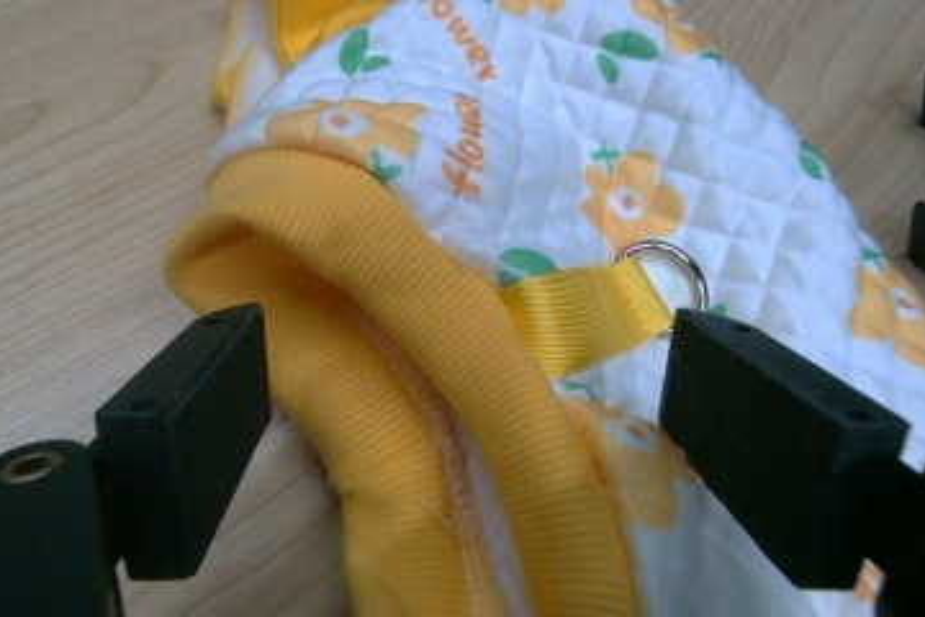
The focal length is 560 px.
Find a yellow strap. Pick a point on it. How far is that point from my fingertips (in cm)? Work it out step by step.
Where the fingertips would meet: at (458, 346), depth ≈ 11.4 cm
Yellow strap: at (579, 309), depth ≈ 10.8 cm
Ahead = object depth - fingertip depth = 10.8 - 11.4 = -0.6 cm
Right of the fingertips ≈ 2.3 cm
Down from the fingertips ≈ -0.7 cm
Straight-line distance = sqrt(ahead^2 + right^2 + down^2) = sqrt((-0.6)^2 + 2.3^2 + (-0.7)^2) = 2.5 cm
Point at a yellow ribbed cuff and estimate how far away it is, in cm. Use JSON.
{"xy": [407, 374], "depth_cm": 11.2}
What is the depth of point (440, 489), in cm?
10.4
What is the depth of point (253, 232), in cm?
10.9
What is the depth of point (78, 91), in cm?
15.4
